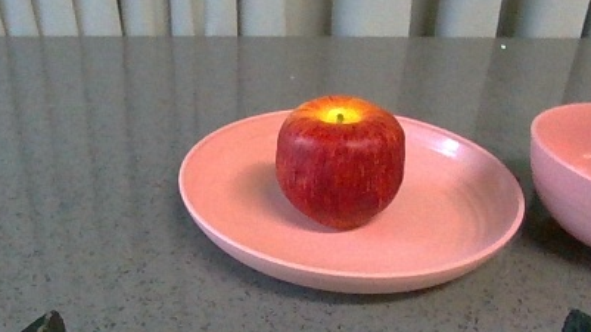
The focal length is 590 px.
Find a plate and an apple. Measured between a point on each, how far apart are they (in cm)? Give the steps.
Plate: pixel (456, 210), depth ~ 34.9 cm
Apple: pixel (342, 143), depth ~ 29.7 cm
Offset across the image ~ 8.3 cm
Depth offset = 34.9 - 29.7 = 5.2 cm
Total distance = sqrt(offset across the image**2 + depth offset**2) = sqrt(8.3**2 + 5.2**2) = 9.8 cm
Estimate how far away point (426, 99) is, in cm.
53.6
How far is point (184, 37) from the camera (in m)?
0.702
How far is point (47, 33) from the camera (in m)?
0.704
